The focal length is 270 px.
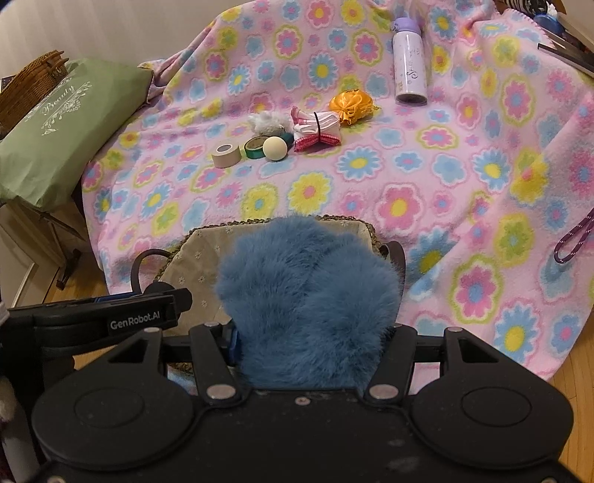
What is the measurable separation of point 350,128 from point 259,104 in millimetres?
233

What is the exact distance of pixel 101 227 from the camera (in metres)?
0.477

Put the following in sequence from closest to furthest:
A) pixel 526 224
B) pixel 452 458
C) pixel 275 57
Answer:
pixel 452 458
pixel 526 224
pixel 275 57

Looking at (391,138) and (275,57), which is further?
(275,57)

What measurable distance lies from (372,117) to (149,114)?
0.548m

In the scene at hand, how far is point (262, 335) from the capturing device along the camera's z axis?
99 millimetres

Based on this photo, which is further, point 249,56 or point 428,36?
point 249,56

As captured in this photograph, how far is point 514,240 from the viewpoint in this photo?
0.233m

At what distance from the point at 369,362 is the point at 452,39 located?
567 mm

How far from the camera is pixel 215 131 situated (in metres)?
0.541

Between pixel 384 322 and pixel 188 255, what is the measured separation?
0.291 metres

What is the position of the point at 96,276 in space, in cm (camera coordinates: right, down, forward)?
(-114.8, 17.3, 121.7)

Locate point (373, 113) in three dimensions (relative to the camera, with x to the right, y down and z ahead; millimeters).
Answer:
(128, -243, 461)

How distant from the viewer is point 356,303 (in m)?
0.098

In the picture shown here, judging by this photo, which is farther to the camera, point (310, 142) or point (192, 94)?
point (192, 94)

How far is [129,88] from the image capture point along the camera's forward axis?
1.669 feet

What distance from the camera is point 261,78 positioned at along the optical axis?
515 mm

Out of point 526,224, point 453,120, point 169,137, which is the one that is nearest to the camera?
point 526,224

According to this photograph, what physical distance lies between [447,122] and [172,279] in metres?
0.474

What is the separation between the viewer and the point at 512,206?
0.229 metres

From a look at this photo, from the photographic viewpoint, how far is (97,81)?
45.2cm

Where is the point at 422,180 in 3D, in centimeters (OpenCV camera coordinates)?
(14.7, -8.1, 31.7)
